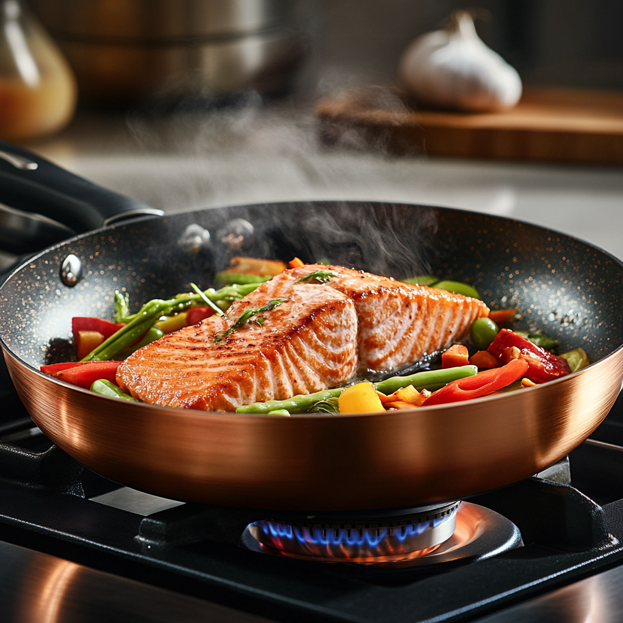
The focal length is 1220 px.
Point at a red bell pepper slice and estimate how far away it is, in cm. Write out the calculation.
Position in the image: (479, 384)
Endpoints: (424, 404), (527, 365)
Apparent size = sqrt((527 - 424)^2 + (404 - 365)^2) = 110 px
True size ≈ 4.2 cm
Distance = focal length * true size / apparent size = 1220 * 4.2 / 110 = 46.6 cm
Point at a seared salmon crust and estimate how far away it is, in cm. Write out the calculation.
Position in the image: (299, 341)
Endpoints: (119, 381), (480, 302)
Apparent size = sqrt((480 - 119)^2 + (381 - 302)^2) = 370 px
True size ≈ 14.9 cm
Distance = focal length * true size / apparent size = 1220 * 14.9 / 370 = 49.1 cm
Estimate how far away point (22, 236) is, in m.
0.646
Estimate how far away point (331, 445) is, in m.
0.378
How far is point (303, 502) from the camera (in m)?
0.393
